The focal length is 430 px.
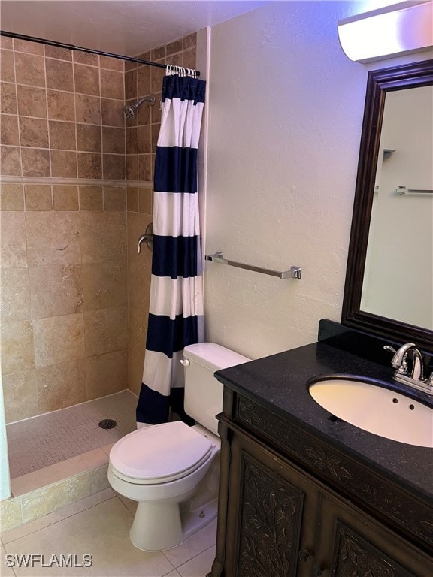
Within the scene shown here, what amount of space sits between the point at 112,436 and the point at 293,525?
1568 millimetres

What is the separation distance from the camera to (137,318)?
2826 mm

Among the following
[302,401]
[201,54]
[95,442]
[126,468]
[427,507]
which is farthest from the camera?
[95,442]

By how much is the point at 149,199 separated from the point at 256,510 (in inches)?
69.9

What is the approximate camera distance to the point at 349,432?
1061mm

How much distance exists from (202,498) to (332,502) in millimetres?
1119

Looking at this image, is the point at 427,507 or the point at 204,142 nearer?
the point at 427,507

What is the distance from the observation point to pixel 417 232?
4.42 feet

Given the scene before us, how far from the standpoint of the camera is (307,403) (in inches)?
46.8

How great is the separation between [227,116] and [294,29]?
465mm

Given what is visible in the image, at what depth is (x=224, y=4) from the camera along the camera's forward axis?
1670 mm

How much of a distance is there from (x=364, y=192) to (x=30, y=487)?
1.92m

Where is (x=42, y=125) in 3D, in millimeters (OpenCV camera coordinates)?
(-962, -900, 2354)

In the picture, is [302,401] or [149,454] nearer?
[302,401]

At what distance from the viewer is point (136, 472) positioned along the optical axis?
1661mm

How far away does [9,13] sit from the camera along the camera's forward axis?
184 centimetres

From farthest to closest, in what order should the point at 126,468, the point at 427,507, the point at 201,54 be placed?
the point at 201,54 → the point at 126,468 → the point at 427,507

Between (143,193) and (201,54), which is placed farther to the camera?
(143,193)

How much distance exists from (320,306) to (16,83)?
1939mm

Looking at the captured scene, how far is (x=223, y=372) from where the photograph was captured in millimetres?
1366

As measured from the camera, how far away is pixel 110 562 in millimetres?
1775

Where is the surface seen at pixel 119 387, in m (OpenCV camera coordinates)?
(-0.69, 0.70, 3.00)

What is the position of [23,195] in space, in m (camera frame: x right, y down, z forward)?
(-1.07, -0.52, 2.37)
